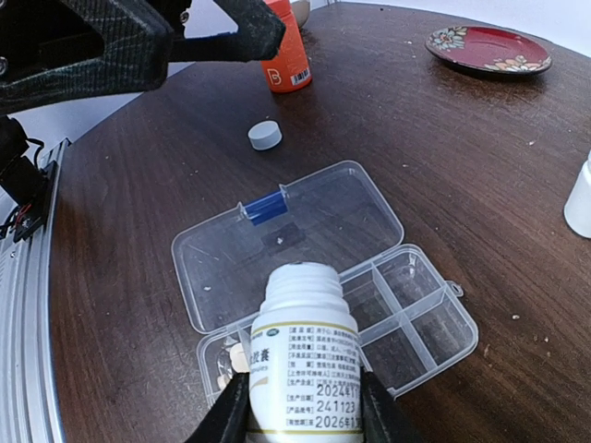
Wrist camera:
Query: Estimate the true distance between the white bottle at pixel (300, 323) and point (203, 378).
Result: 10.8 centimetres
Query: How much farther than the white bottle at pixel (300, 323) is point (481, 215) from the camera?
Result: 9.4 centimetres
Query: Tell which is farther away: point (203, 378) or point (113, 307).
Result: point (113, 307)
Query: Give the 3D distance separating point (313, 260) and point (113, 307).
Result: 15.5 centimetres
Query: distance from camera to point (313, 260)?
Result: 18.6 centimetres
Query: Tell me if point (146, 264) is nearer to the camera than 40 centimetres. Write 1 for yes and 0 for no.
Result: 1
Query: is point (270, 11) more distant from the lens than point (179, 133)
Write 1 for yes and 0 for no.
Result: 0
